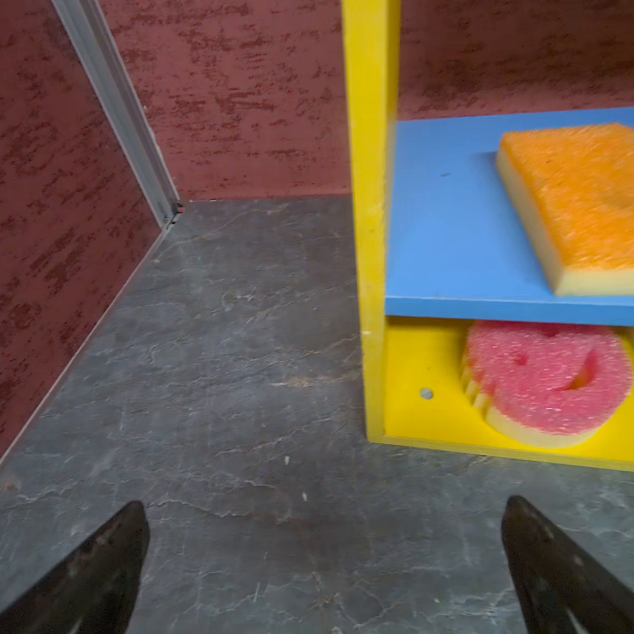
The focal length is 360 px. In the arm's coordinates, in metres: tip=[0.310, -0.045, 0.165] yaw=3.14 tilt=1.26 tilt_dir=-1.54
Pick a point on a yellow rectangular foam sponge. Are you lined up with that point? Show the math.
Yellow rectangular foam sponge: pixel (630, 230)
Going straight down, the gripper lands at: (350, 619)
Error right in the image ≈ 0.128 m
Error up in the image ≈ 0.094 m
Image right, in the arm's axes = (cos(yaw), sin(yaw)) = (cos(3.14), sin(3.14)) = (-1.000, 0.002)
Image up, in the arm's axes = (-sin(yaw), cos(yaw)) = (-0.002, -1.000)
Move = error right * image right + error up * image up = 0.128 * (-1.000, 0.002) + 0.094 * (-0.002, -1.000) = (-0.128, -0.094) m
New position = tip + move = (0.310, -0.045) + (-0.128, -0.094) = (0.182, -0.139) m
Length of the move = sqrt((-0.128)^2 + (-0.094)^2) = 0.159 m
Lined up (within 0.02 m)? 0.159 >= 0.02, so no
